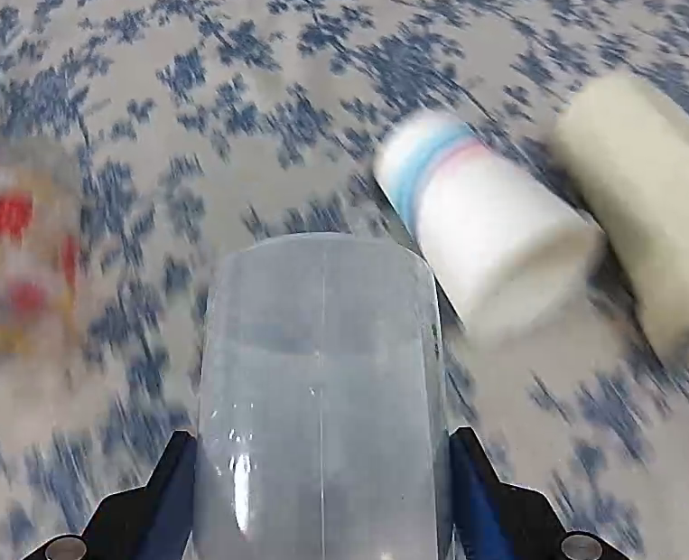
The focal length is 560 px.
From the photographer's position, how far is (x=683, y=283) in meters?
0.192

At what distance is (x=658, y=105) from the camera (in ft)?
0.756

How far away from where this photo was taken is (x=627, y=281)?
262 millimetres

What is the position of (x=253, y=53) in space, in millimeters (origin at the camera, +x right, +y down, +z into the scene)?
(-57, -145, 331)

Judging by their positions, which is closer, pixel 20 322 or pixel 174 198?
pixel 20 322

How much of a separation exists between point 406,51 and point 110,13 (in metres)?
0.219

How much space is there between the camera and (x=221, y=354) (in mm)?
109

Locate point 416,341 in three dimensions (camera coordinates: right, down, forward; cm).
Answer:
(1.5, 1.2, 11.1)

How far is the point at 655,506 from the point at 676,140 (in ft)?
0.530

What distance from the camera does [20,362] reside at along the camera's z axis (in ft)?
0.686

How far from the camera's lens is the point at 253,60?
1.066ft

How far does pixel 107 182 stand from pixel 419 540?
24.2 centimetres

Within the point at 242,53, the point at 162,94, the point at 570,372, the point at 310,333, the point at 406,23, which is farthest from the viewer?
the point at 406,23

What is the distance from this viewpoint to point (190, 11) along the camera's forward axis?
35.6 centimetres

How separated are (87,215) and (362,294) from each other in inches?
7.86

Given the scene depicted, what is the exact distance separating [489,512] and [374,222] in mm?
191

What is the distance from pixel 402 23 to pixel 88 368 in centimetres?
30.7

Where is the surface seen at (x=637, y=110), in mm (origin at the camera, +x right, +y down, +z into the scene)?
(140, -82, 230)

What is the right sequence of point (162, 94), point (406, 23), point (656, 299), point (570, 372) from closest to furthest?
1. point (656, 299)
2. point (570, 372)
3. point (162, 94)
4. point (406, 23)

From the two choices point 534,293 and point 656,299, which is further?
point 534,293

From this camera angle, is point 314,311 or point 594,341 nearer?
point 314,311

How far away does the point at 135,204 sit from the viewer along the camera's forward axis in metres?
0.260

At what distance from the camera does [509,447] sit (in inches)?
8.35
